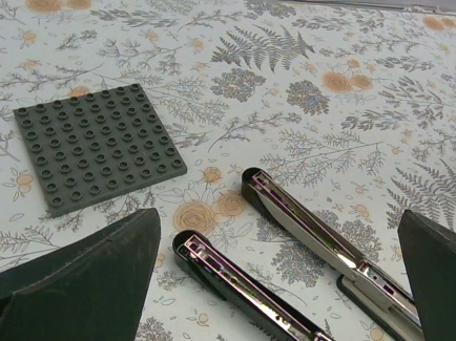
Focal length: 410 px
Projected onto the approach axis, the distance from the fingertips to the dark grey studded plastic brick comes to 19 cm.
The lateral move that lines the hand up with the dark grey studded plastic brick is 18 cm left.
